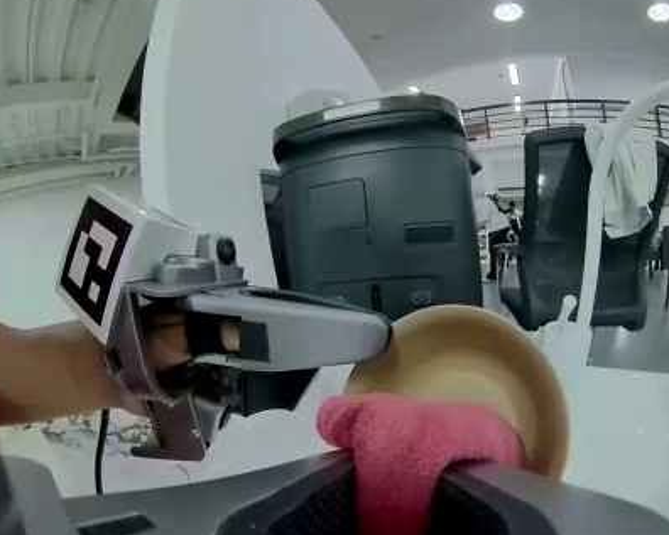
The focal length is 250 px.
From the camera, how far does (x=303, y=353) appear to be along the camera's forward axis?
0.398 ft

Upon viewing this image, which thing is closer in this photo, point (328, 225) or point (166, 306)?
point (166, 306)

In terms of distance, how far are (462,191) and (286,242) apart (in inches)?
19.31

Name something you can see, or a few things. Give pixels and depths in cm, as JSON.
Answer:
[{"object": "dark bin", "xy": [374, 215], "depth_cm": 62.6}, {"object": "pink cloth", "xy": [407, 476], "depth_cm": 6.3}, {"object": "tan bowl", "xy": [500, 370], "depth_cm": 11.9}]

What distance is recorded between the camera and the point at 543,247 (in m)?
0.628

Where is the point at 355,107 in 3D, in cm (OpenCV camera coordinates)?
(3.4, -36.4, 55.5)

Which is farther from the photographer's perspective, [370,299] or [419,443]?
[370,299]

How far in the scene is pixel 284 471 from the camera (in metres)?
0.069

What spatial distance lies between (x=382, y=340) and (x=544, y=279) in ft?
2.571

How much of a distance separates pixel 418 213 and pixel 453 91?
5.491 m

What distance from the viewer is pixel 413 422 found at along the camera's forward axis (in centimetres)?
7.6

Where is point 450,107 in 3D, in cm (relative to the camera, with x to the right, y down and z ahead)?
(24.5, -38.7, 52.7)

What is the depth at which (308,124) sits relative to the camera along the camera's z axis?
60.1 cm

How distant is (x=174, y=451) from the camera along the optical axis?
0.130 meters

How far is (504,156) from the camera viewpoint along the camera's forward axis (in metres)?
3.842

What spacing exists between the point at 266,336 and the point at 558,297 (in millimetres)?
840

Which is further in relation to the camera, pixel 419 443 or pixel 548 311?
pixel 548 311

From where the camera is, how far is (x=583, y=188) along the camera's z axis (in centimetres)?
49.6
